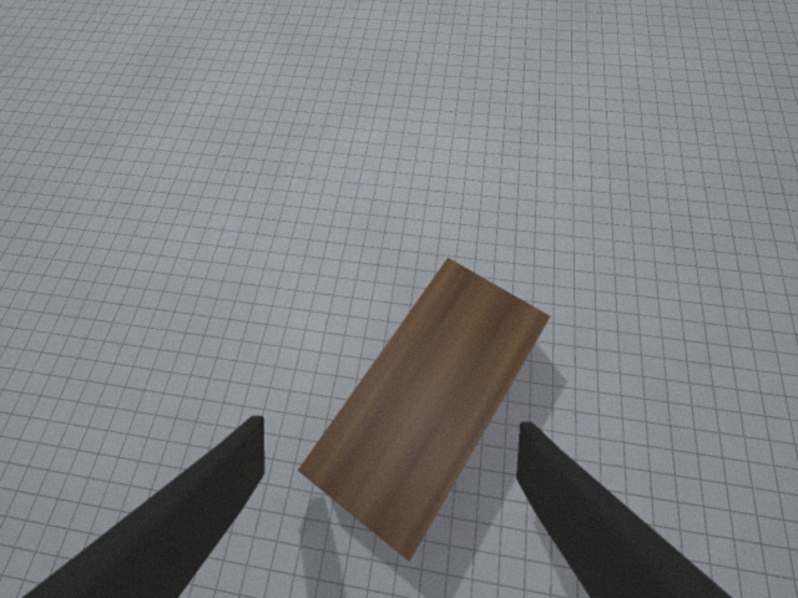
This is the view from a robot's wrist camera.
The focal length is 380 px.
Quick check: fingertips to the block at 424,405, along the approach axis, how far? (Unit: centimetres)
Roughly 0.7 cm.

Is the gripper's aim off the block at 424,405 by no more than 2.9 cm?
yes

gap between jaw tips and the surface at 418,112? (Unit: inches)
The fingertips are 6.6 in from the surface at 418,112.

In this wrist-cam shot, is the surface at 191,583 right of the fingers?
no

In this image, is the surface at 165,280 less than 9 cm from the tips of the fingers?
no

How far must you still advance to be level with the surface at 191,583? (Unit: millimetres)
7 mm more.

